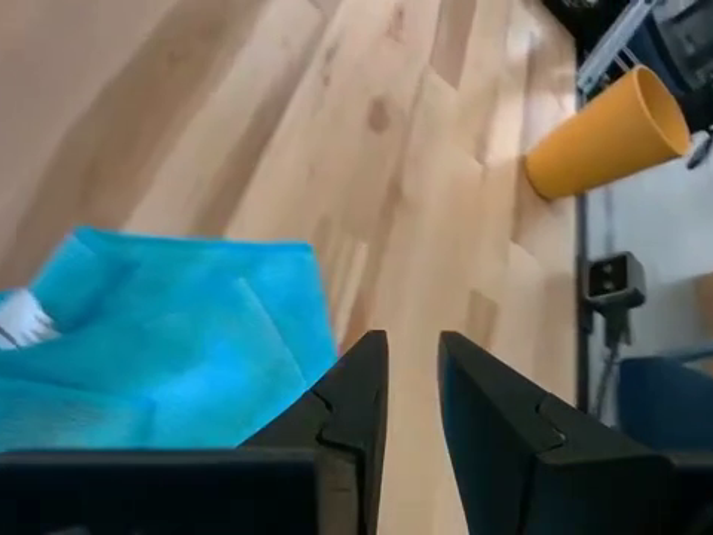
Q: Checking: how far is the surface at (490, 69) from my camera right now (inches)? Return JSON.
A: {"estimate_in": 20.1}
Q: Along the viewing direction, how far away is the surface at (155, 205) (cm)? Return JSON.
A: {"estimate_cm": 25.4}
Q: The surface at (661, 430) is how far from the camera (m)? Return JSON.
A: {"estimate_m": 1.051}
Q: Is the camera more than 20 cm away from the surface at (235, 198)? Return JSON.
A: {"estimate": true}
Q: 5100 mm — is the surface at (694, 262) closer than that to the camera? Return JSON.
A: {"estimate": true}
